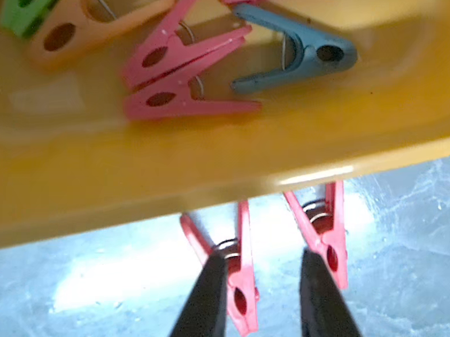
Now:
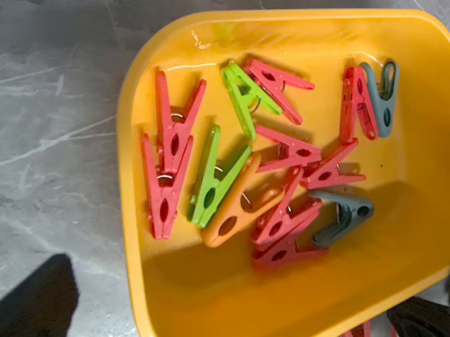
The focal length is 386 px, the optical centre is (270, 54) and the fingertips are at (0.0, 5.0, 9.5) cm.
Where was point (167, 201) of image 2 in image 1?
out of view
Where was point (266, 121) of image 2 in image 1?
out of view
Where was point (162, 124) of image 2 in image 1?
out of view
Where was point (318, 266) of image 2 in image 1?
[234, 126]
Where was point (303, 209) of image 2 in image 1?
[213, 35]
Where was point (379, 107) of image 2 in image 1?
out of view
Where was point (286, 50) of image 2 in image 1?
out of view
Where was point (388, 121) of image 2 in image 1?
out of view
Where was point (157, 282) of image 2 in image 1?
out of view
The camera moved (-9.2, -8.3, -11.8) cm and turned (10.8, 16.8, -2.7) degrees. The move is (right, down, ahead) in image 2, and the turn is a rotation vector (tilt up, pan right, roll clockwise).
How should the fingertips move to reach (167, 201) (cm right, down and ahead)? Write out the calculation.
In image 1: out of view, so can't triangulate
Estimated depth ≈ 22.1 cm
Right of the camera ≈ -5.9 cm
Down from the camera ≈ 7.9 cm
From the fingertips = (right, down, depth) - fingertips = (-5.9, 7.9, 22.1) - (0.0, 5.0, 9.5) = (-5.9, 2.9, 12.6) cm
Would the fingertips close on that exact spot? no
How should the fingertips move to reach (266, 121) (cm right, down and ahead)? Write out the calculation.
In image 1: out of view, so can't triangulate
Estimated depth ≈ 27.0 cm
Right of the camera ≈ -0.3 cm
Down from the camera ≈ 4.4 cm
From the fingertips = (right, down, depth) - fingertips = (-0.3, 4.4, 27.0) - (0.0, 5.0, 9.5) = (-0.3, -0.6, 17.5) cm
Would the fingertips close on that exact spot? no
